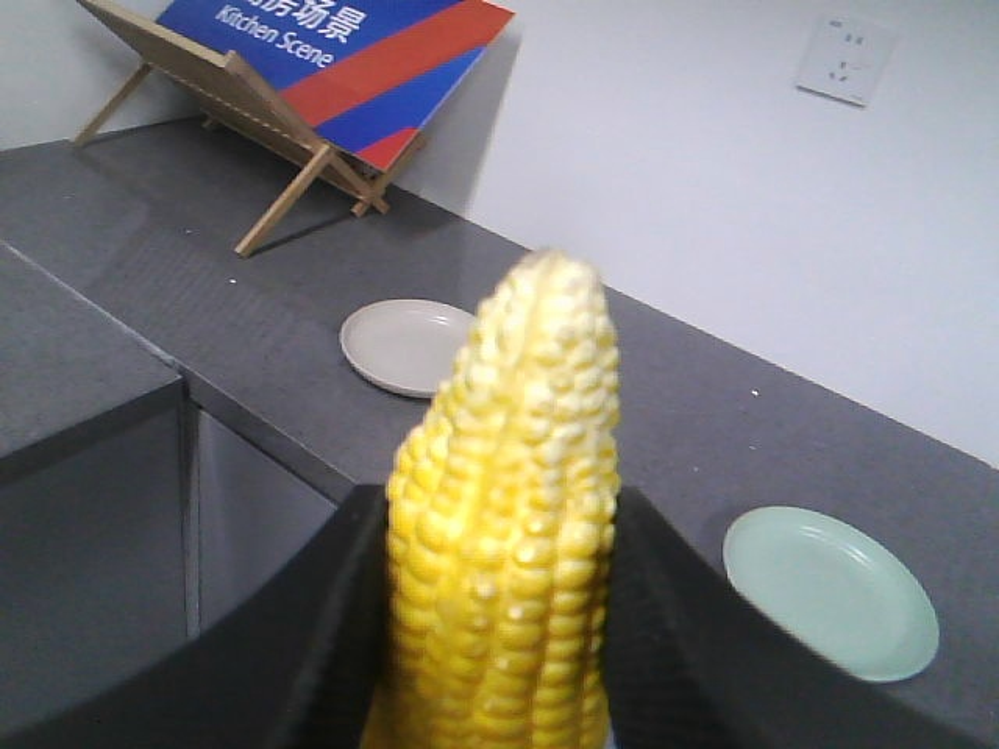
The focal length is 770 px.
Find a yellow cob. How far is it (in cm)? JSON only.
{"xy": [504, 482], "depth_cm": 10.5}
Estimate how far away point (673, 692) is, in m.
0.078
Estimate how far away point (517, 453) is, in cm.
10.5
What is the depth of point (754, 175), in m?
1.016
